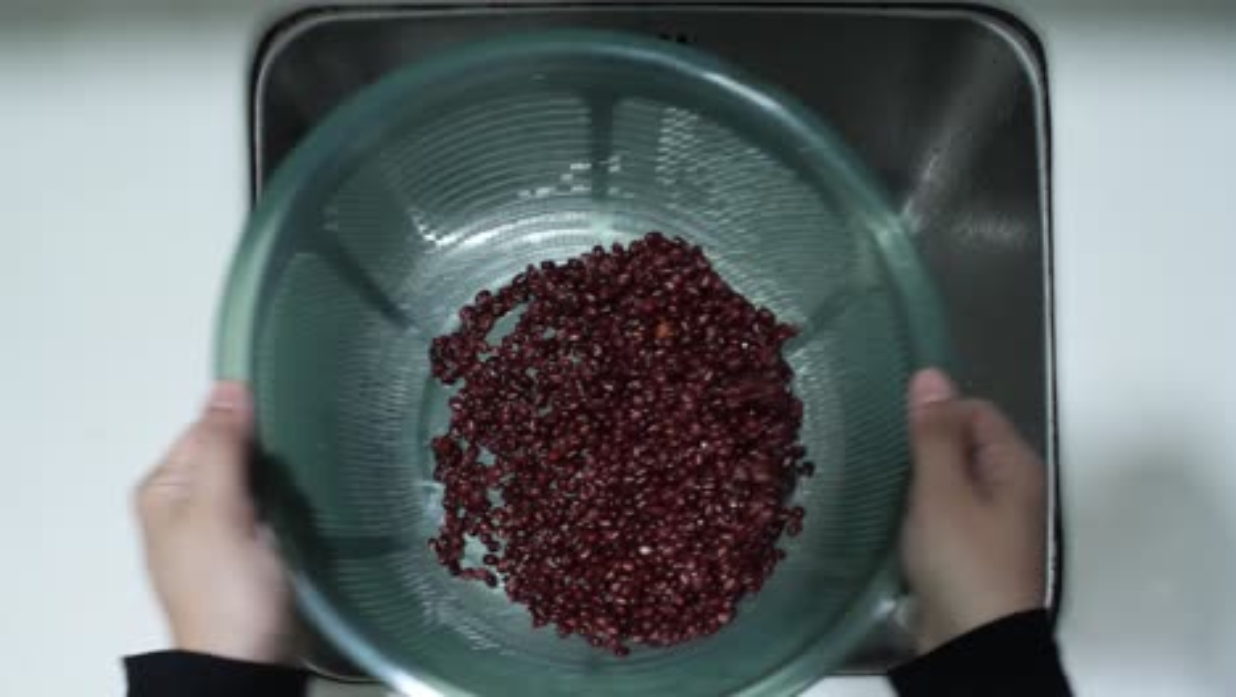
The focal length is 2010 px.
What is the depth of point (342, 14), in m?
0.784
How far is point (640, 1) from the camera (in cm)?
79.3
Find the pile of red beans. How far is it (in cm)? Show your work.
Position in the image: (621, 444)
Endpoints: (611, 249), (627, 650)
Size in the image = sqrt((627 - 611)^2 + (650 - 249)^2) = 401 px
Real size ≈ 16.0 cm
Depth = focal length * real size / size in the image = 2010 * 16.0 / 401 = 80.2 cm
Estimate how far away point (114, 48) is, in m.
0.773
